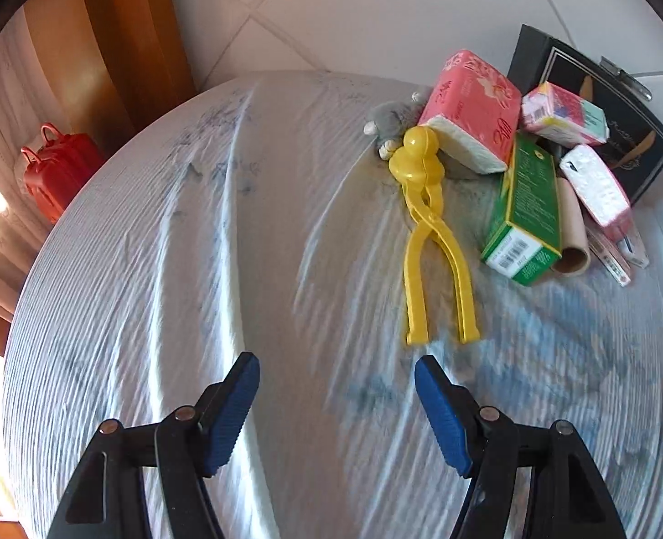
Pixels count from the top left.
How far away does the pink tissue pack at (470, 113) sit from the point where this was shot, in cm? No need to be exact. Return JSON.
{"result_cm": 19}
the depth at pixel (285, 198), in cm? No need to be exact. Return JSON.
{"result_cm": 24}
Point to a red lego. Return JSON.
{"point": null}
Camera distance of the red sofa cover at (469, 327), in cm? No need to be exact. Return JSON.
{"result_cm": null}
